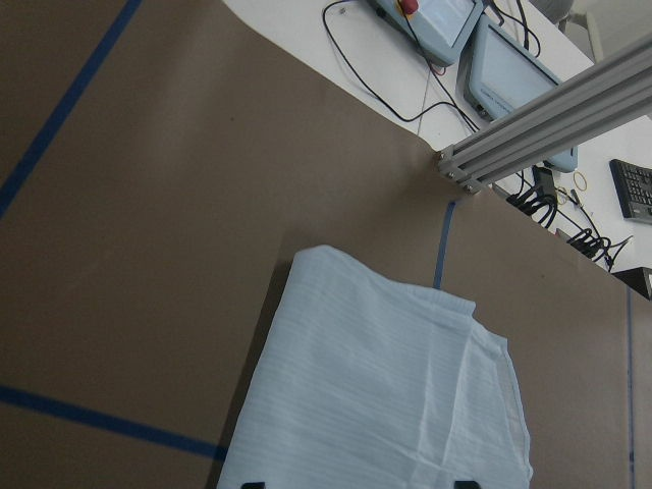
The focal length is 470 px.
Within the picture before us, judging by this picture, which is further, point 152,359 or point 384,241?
point 384,241

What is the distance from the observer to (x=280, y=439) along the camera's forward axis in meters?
0.38

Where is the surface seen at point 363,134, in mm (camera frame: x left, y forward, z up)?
(-41, 533, 126)

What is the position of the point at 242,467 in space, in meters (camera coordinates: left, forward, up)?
(0.064, 0.360, -0.167)

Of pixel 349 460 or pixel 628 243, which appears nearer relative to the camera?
pixel 349 460

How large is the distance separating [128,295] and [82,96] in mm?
164

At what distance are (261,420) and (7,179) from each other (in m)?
0.26

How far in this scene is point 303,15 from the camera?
2.238 ft

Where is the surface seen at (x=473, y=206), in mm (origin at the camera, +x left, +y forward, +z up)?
(-187, 606, 52)

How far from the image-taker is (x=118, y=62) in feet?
1.31

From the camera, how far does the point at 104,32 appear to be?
39.9 centimetres

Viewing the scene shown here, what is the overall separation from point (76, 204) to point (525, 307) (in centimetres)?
52.2

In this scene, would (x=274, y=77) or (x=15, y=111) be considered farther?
(x=274, y=77)

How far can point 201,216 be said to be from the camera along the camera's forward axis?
401 millimetres

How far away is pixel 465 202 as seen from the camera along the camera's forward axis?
1.964ft

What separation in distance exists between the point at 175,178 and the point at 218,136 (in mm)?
62

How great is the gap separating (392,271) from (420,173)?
0.14m

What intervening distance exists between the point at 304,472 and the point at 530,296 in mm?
388

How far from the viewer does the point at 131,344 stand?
345mm

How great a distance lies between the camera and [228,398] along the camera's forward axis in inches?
14.68

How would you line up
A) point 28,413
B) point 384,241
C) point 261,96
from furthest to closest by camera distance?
point 384,241 → point 261,96 → point 28,413

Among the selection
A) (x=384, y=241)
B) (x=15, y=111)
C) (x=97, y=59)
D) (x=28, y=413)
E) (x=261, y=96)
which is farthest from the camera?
(x=384, y=241)

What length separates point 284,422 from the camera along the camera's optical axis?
389mm
